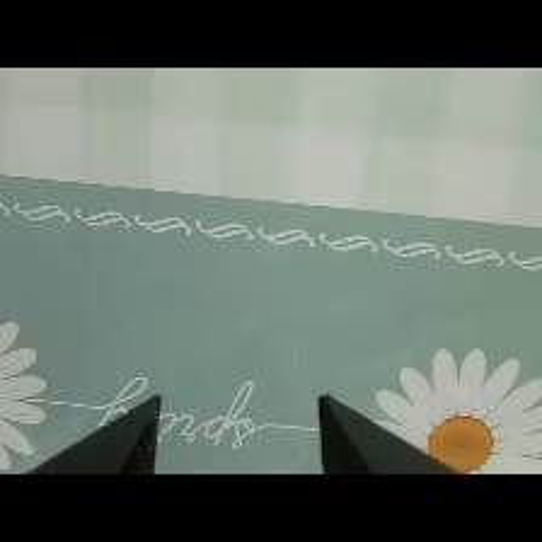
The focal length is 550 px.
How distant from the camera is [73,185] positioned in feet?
1.055

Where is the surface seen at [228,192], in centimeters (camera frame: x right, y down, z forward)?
(-0.4, -6.2, 31.7)

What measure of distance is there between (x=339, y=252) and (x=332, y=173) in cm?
4.5

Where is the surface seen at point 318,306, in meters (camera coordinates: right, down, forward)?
(0.049, 0.003, 0.327)

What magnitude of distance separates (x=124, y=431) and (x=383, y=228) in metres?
0.211

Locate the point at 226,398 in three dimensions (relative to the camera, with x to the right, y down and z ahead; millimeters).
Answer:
(-6, 60, 342)

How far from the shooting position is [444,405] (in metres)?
0.336

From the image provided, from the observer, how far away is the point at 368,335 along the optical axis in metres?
0.329

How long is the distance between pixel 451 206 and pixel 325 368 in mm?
118

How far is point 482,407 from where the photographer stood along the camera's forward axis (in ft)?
1.100

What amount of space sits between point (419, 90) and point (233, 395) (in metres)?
0.204

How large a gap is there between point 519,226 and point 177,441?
0.239m

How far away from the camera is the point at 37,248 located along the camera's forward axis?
0.331 metres

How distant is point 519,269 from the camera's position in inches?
12.52

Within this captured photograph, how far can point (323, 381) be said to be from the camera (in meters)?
0.336

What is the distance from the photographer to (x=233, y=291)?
32.8 centimetres

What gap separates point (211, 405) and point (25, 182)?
17.3 cm

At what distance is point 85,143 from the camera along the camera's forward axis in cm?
31.6
